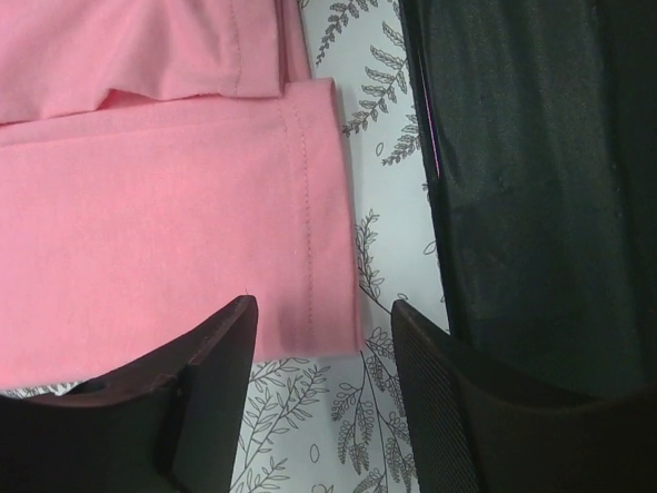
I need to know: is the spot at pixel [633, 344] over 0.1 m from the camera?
yep
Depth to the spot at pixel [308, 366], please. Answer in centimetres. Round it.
Looks like 18 cm.
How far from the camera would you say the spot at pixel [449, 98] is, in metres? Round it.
About 0.17 m.
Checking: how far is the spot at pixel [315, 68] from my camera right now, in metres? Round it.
The depth is 0.17 m.
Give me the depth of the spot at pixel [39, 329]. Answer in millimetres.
Its depth is about 188 mm.
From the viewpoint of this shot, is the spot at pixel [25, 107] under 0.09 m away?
nope
